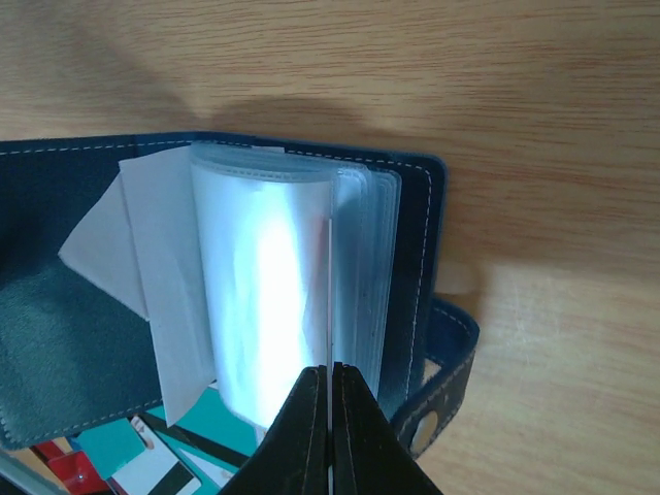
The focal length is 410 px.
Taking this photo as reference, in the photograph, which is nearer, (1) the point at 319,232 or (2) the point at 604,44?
(2) the point at 604,44

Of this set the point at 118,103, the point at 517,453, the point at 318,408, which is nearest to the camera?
the point at 318,408

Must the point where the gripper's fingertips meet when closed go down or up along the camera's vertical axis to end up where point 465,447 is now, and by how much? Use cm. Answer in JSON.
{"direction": "down", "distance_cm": 3.3}

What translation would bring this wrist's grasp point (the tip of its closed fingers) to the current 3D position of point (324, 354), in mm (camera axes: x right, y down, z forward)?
(-1, 0, 29)

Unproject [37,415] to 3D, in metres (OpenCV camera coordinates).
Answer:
(-0.099, 0.058, 0.137)

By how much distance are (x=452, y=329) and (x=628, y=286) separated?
4.3cm

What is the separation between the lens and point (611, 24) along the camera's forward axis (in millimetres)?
79

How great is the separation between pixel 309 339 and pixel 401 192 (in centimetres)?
5.2

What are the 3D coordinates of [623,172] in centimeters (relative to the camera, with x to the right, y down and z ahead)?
(6.4, -1.5, 8.6)

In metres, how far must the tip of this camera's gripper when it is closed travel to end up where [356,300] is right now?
0.029

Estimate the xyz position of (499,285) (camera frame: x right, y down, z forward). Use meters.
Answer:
(0.046, 0.011, 0.108)

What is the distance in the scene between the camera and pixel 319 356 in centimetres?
12.4

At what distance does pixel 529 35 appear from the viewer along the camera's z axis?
8.5cm

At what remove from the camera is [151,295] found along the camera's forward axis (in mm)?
126

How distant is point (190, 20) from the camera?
0.397 ft

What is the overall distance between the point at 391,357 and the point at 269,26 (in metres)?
0.101

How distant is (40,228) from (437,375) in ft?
0.393

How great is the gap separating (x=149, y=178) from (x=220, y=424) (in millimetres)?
131

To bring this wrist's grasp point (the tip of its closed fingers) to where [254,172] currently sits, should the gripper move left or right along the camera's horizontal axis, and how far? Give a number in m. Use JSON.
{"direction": "left", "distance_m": 0.020}

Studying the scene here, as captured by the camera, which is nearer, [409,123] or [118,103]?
[409,123]

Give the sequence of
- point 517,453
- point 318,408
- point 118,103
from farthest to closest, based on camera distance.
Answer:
point 118,103, point 517,453, point 318,408

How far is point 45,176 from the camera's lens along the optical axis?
0.382ft

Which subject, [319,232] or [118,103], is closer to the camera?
[319,232]

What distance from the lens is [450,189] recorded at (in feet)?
0.343

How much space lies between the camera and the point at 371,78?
0.339ft

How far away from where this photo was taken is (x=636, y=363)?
0.326 ft

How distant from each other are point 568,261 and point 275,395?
9.5cm
